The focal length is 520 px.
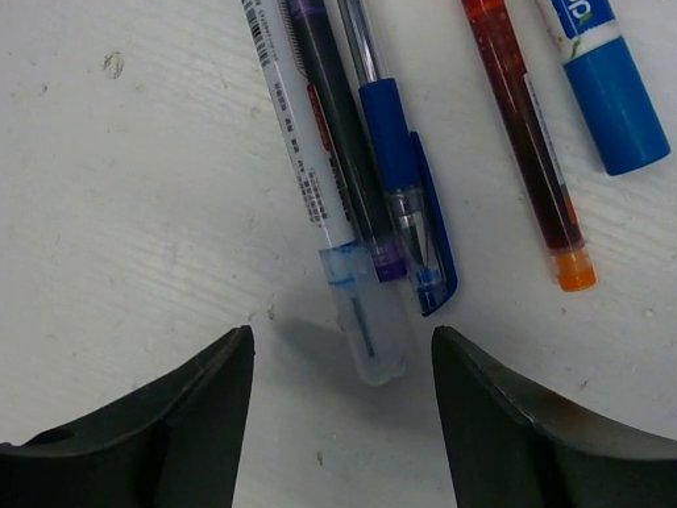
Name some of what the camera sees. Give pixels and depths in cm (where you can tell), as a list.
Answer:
- purple pen (316,69): 13.8 cm
- clipped blue cap (408,204): 14.0 cm
- white pen (290,95): 13.9 cm
- clear cap (365,319)
- red pen (514,120): 12.9 cm

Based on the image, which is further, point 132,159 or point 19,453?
point 132,159

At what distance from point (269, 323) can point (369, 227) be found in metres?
0.047

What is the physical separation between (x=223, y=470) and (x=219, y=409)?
1.5 centimetres

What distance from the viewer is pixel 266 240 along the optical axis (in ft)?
0.522

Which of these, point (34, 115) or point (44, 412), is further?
point (44, 412)

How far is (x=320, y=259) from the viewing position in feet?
0.514

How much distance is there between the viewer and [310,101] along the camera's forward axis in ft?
0.458

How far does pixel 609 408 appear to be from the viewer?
0.147 m

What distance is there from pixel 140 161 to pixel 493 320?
11.8 cm

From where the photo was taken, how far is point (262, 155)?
0.507ft

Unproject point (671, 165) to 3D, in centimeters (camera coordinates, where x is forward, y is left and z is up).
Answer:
(13.2, -8.7, 2.3)

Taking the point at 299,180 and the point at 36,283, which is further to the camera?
the point at 36,283

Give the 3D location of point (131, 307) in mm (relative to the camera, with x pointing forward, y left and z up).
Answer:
(173, 69, -18)

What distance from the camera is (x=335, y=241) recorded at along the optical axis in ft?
0.473

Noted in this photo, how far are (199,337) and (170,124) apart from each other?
68 millimetres

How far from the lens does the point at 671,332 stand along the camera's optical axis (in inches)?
5.50

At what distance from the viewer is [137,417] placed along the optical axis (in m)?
0.080
